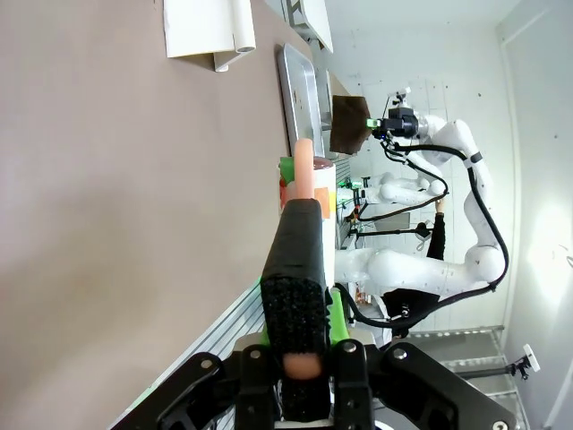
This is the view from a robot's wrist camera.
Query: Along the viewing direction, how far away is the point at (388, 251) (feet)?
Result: 3.3 ft
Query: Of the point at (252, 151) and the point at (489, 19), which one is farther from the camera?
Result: the point at (489, 19)
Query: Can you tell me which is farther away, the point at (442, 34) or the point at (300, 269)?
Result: the point at (442, 34)
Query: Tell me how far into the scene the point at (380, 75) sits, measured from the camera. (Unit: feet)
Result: 12.4 ft
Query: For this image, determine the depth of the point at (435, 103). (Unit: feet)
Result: 12.0 ft
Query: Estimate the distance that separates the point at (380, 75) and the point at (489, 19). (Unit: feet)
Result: 5.6 ft
